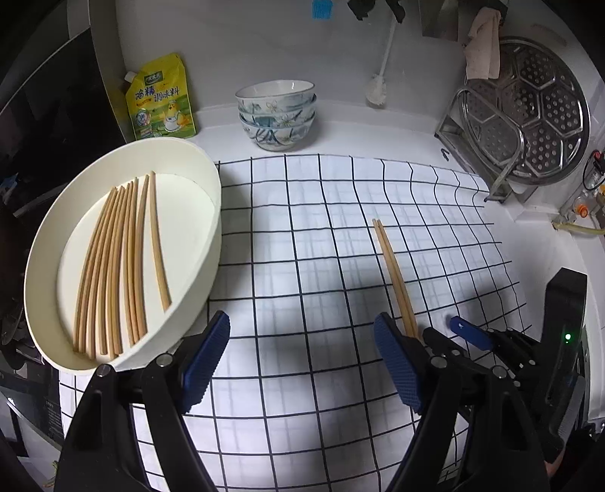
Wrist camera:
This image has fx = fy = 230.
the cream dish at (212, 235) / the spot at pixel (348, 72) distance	0.40 metres
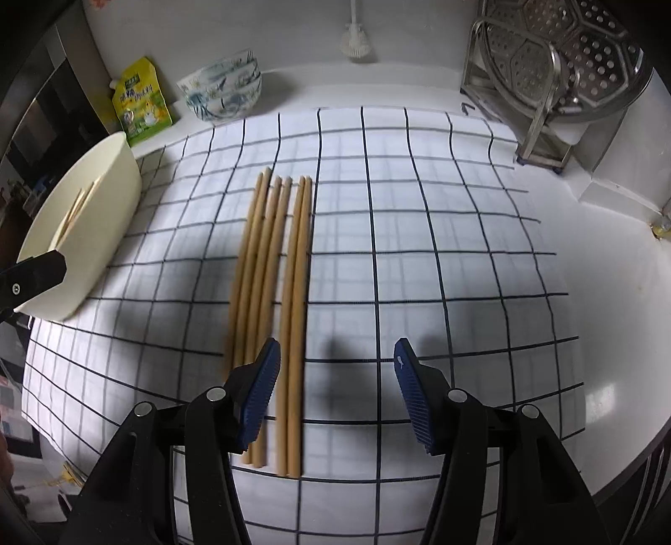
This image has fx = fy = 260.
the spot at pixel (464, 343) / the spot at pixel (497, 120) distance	0.31 metres
